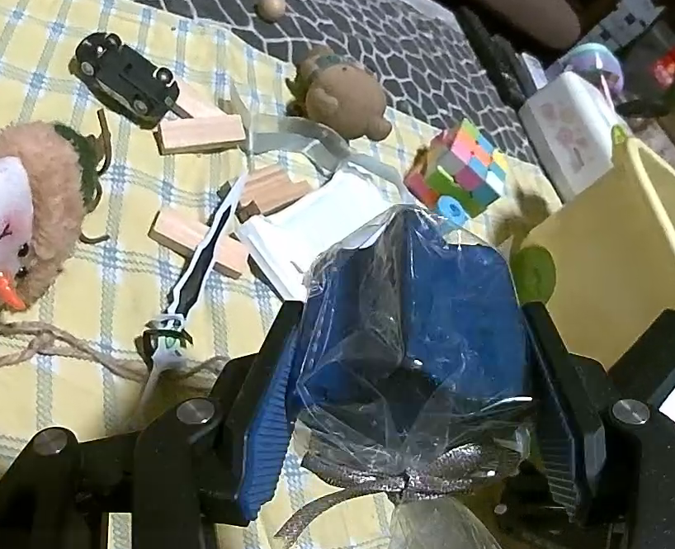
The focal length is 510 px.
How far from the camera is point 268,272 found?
0.879 feet

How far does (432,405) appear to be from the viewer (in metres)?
0.092

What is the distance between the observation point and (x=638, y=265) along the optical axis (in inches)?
12.09

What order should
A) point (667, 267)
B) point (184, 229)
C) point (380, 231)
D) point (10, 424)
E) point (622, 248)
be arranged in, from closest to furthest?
point (380, 231) < point (10, 424) < point (184, 229) < point (667, 267) < point (622, 248)

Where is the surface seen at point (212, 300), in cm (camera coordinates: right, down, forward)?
(-6.2, 1.4, 24.8)

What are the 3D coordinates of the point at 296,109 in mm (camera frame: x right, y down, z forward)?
(-31, -117, 352)

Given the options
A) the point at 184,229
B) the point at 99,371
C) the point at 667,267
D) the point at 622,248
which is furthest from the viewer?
the point at 622,248

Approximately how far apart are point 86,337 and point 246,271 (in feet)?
0.314

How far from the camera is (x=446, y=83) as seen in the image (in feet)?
1.761

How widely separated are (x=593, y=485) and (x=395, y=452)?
0.041 meters

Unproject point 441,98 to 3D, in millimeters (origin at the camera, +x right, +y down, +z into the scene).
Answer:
(110, -187, 513)

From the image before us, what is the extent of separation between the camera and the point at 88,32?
264 millimetres

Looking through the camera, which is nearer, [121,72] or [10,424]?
[10,424]

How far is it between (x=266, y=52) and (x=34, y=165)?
0.264m

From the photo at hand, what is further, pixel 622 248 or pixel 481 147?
pixel 481 147

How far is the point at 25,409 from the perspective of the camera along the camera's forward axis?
0.564 ft

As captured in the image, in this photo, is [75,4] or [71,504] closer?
[71,504]

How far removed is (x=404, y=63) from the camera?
19.68 inches

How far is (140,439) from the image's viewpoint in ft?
0.252

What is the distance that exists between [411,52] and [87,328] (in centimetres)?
45.7

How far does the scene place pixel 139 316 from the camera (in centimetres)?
22.2

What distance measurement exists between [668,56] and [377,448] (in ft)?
3.131

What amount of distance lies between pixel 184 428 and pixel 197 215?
0.199m
